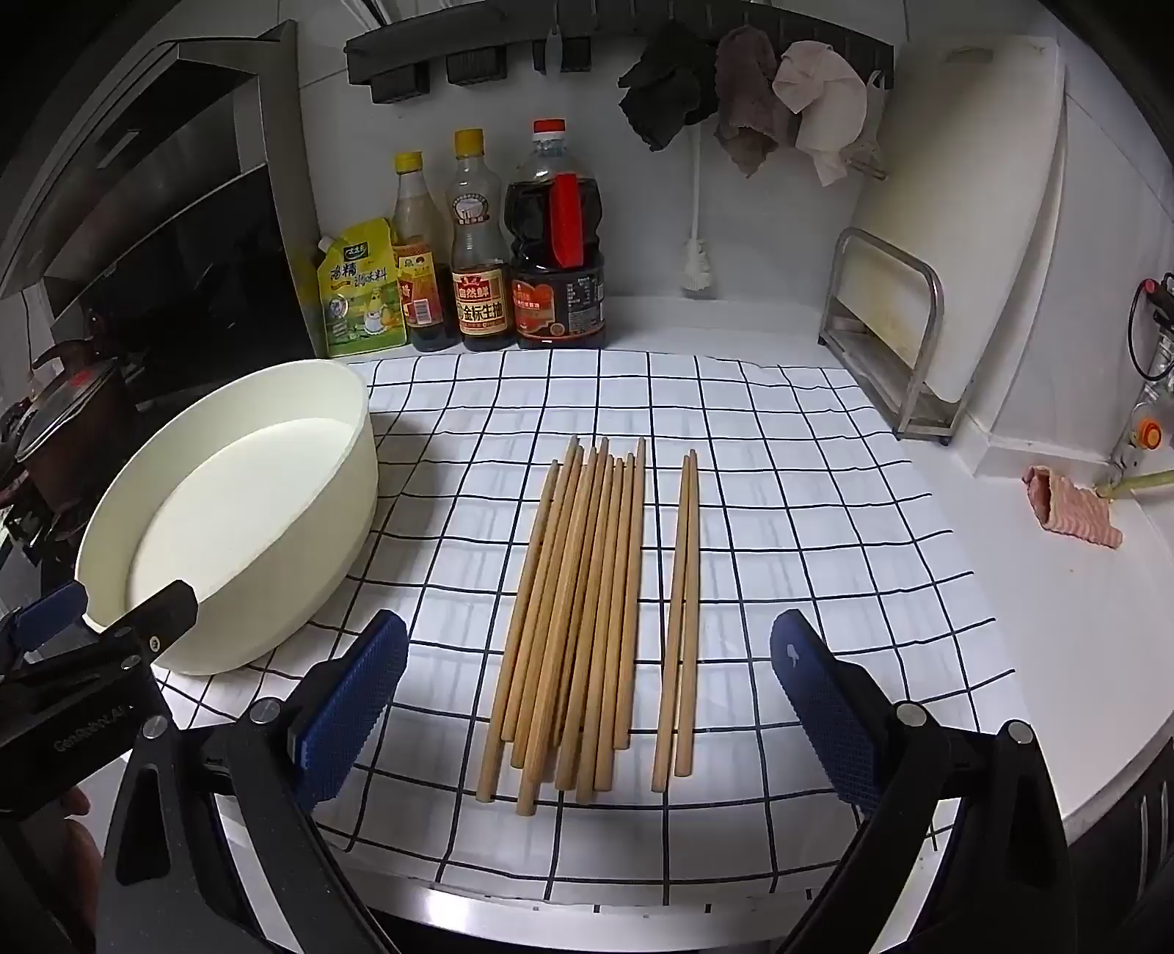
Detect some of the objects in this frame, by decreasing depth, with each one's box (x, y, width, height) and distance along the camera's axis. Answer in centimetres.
1. yellow seasoning packet: [317, 218, 89, 139]; 47.5 cm
2. white brush: [682, 124, 30, 168]; 46.9 cm
3. soy sauce bottle: [446, 129, 68, 222]; 41.8 cm
4. soy sauce bottle: [393, 151, 68, 201]; 40.9 cm
5. metal cutting board rack: [820, 227, 150, 218]; 38.1 cm
6. wooden chopstick: [551, 437, 59, 306]; 31.8 cm
7. wooden chopstick: [652, 456, 40, 337]; 21.8 cm
8. wooden chopstick: [675, 451, 25, 326]; 21.2 cm
9. wooden chopstick: [505, 439, 78, 329]; 20.8 cm
10. wooden chopstick: [613, 438, 33, 312]; 19.7 cm
11. wooden chopstick: [594, 454, 41, 337]; 18.0 cm
12. wooden chopstick: [555, 457, 58, 334]; 18.0 cm
13. wooden chopstick: [476, 462, 85, 340]; 18.0 cm
14. wooden chopstick: [576, 461, 46, 341]; 17.4 cm

